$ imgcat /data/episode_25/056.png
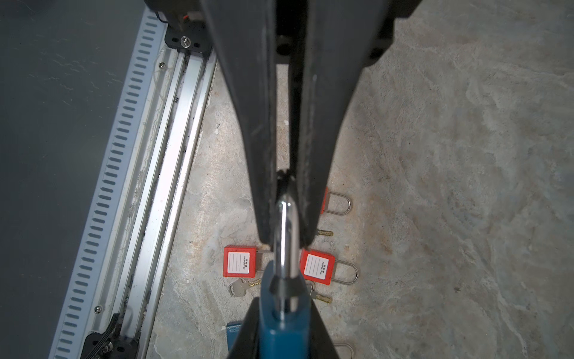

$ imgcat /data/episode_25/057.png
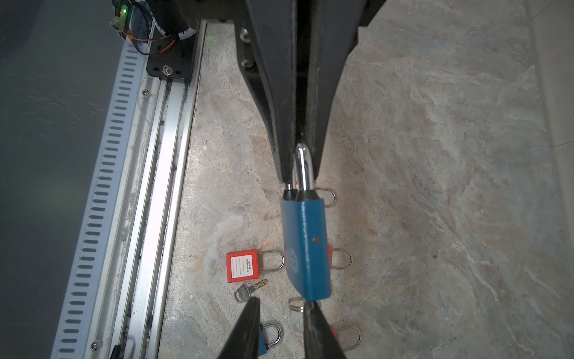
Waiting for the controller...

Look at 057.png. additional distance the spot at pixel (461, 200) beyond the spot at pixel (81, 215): 76 mm
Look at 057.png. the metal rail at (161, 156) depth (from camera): 327 mm
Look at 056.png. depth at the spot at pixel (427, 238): 309 mm
